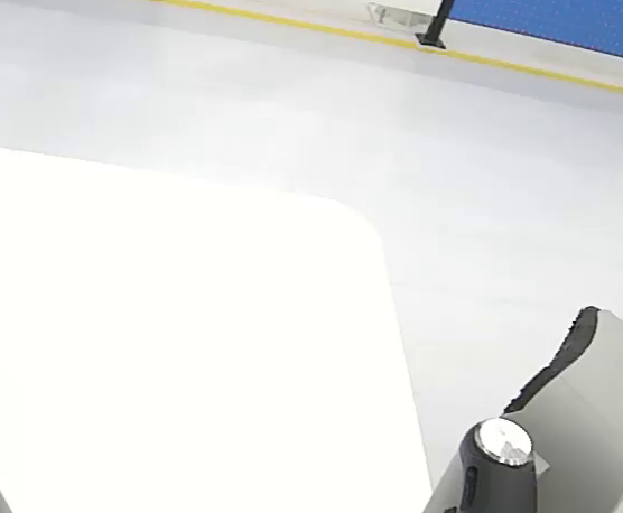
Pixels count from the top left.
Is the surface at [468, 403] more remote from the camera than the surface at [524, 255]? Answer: no
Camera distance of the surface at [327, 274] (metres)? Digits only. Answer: 0.41
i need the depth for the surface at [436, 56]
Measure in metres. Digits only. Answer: 2.66
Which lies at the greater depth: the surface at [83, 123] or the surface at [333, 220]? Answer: surface at [83, 123]
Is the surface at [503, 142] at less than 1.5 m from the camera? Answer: no
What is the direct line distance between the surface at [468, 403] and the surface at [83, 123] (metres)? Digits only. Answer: 1.36
